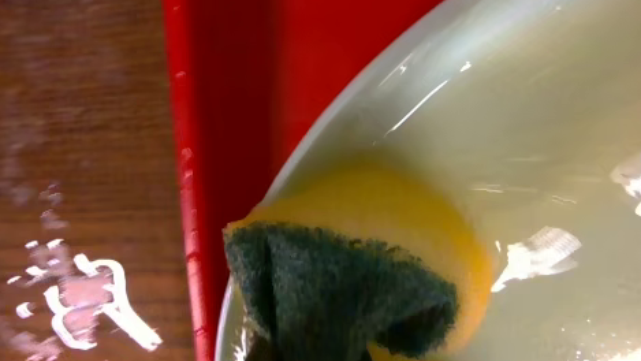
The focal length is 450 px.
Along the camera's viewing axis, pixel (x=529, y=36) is 8 centimeters out.
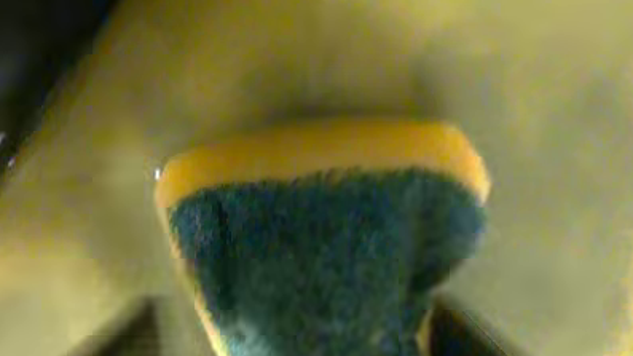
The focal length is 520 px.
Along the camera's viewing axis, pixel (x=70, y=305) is 10 centimeters out.
